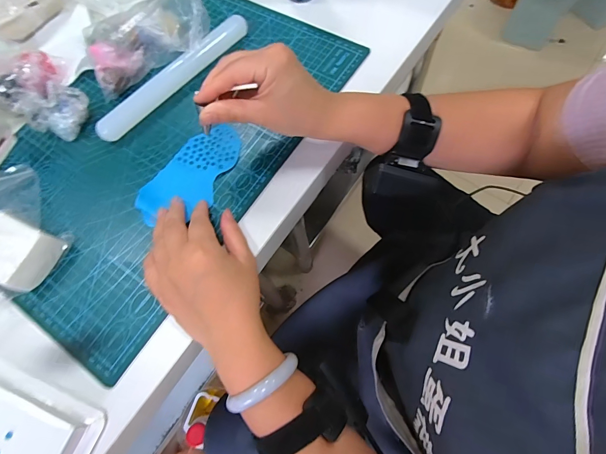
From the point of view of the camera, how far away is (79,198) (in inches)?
14.32

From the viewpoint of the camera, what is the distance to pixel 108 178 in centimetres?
37.2

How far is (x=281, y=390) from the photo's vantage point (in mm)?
267

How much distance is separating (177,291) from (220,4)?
0.403 meters

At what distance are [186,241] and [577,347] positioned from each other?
269 millimetres

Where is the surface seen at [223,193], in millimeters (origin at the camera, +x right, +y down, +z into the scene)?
(-82, -34, 351)

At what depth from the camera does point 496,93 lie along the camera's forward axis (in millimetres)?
325

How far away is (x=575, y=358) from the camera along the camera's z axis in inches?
6.75

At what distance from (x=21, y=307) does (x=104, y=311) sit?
84 millimetres

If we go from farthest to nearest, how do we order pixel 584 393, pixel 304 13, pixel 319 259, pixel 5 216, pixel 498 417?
1. pixel 319 259
2. pixel 304 13
3. pixel 5 216
4. pixel 498 417
5. pixel 584 393

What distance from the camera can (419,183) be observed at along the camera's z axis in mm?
344

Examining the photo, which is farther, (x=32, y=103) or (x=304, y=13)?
(x=304, y=13)

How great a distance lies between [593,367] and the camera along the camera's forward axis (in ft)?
0.529

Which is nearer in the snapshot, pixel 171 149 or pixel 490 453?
pixel 490 453

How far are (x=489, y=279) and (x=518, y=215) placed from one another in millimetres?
58

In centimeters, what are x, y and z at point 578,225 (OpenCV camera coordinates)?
(16.6, -0.1, 20.5)

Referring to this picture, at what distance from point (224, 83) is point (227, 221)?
121 mm

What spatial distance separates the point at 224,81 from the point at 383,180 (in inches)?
6.66

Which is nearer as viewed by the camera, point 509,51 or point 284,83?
point 284,83

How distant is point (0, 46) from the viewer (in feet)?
1.506

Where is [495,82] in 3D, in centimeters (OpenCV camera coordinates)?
(86.0, -65.0, 151.4)

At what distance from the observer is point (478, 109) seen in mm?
315

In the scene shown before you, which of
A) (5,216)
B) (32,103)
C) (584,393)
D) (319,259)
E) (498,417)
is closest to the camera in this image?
(584,393)
